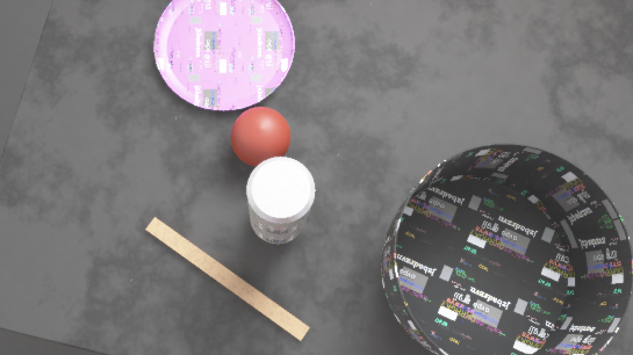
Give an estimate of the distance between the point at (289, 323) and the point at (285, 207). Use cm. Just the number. 16
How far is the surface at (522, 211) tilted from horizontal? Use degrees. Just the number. 0
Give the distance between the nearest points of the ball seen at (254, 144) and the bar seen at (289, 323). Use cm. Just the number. 9
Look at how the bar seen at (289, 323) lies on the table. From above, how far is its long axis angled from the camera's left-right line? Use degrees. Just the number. 34
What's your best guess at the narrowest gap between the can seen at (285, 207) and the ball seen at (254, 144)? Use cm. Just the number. 2
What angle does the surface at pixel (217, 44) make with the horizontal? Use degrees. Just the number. 0
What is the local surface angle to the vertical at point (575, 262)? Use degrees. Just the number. 6
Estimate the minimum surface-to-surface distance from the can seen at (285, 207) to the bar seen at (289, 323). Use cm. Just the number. 4
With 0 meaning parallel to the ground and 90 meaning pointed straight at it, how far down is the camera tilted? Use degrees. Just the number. 76
